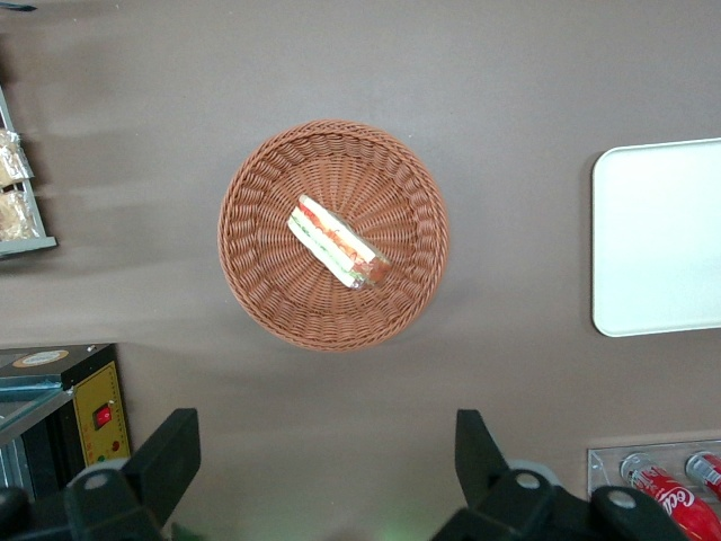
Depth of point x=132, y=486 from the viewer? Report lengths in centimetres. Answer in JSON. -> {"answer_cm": 11.2}
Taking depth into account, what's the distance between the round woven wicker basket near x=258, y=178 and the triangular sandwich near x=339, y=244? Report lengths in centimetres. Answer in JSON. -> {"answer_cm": 14.7}
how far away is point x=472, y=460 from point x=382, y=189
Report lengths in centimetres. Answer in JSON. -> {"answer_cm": 49.4}
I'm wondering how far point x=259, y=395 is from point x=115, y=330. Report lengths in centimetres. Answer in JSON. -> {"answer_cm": 22.7}
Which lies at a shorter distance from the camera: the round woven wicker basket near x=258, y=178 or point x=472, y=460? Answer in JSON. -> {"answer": "point x=472, y=460"}
